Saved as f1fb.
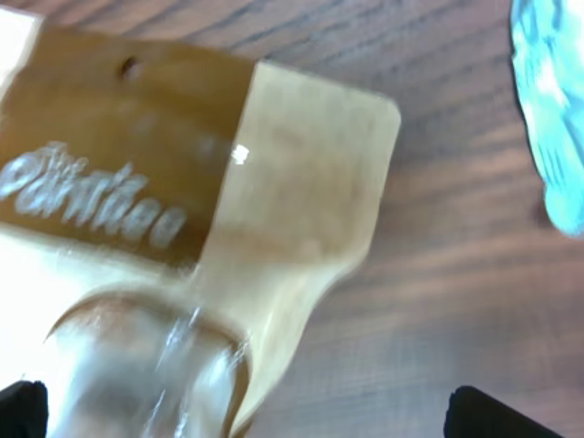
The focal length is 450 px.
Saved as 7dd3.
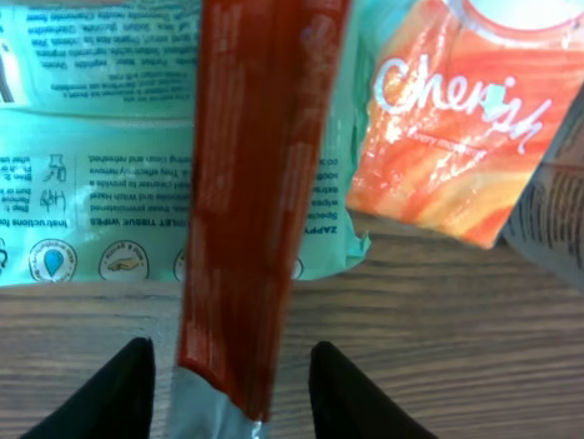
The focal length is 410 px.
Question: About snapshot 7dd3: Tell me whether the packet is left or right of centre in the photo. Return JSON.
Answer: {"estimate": "right"}

